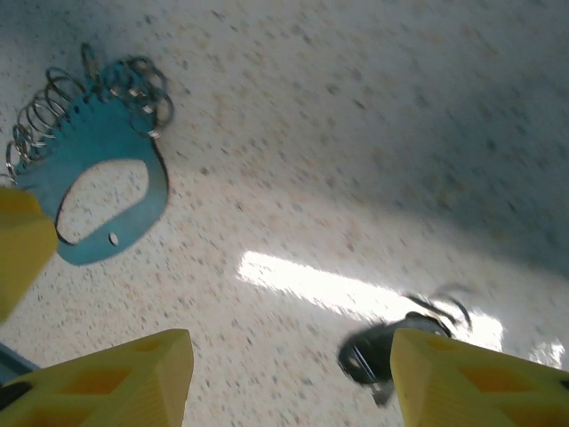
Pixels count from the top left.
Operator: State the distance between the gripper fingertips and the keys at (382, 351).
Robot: around 6.2 cm
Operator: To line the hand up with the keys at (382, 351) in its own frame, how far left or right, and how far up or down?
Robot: right: 3.7 cm, then down: 3.7 cm
